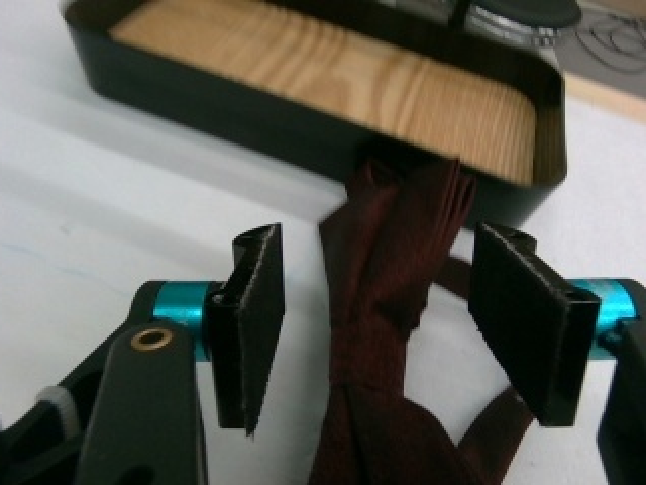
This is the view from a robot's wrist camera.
depth to the tray @ <309, 122> (centimeters): 16
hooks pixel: No hooks visible
pixel of the soft dark red cloth: <390, 334>
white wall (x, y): Can't see any white wall
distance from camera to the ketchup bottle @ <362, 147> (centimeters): Can't see any ketchup bottle
